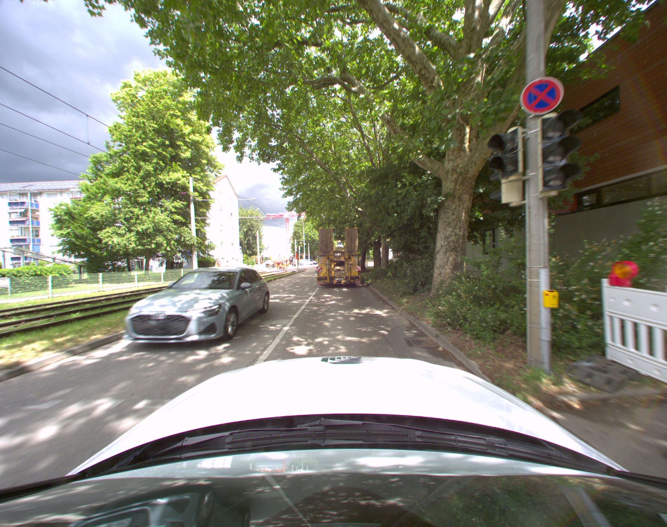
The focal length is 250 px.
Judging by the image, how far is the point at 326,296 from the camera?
35.5ft

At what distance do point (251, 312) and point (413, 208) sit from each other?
202 inches

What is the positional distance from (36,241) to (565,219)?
63.7m

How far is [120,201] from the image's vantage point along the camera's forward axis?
63.6ft

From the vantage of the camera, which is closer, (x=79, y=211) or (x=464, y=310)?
(x=464, y=310)

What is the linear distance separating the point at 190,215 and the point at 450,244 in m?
24.1

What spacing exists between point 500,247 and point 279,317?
44.5 ft

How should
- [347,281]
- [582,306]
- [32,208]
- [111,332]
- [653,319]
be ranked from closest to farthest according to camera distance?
1. [653,319]
2. [582,306]
3. [111,332]
4. [347,281]
5. [32,208]

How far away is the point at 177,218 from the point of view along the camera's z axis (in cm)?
2272

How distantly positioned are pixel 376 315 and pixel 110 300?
12.6 m

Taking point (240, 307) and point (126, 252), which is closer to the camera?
point (240, 307)

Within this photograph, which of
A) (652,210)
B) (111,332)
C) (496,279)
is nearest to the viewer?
(496,279)

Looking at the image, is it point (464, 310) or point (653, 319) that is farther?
point (464, 310)

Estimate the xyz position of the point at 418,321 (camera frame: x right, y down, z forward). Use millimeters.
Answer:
(1800, 1311, 5572)

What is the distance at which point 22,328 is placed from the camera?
20.0 ft

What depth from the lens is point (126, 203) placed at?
19464 millimetres

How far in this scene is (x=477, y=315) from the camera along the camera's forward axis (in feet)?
13.2

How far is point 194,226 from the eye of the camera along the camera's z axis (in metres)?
23.7

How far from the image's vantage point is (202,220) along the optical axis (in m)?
27.7

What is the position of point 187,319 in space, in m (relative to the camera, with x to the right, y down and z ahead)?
(-2.86, 1.07, 4.74)

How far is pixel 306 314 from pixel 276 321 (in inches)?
39.7

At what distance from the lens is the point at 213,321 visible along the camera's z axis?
4849 millimetres

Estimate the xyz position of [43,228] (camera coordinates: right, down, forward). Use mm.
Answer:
(-47366, -5361, 40082)
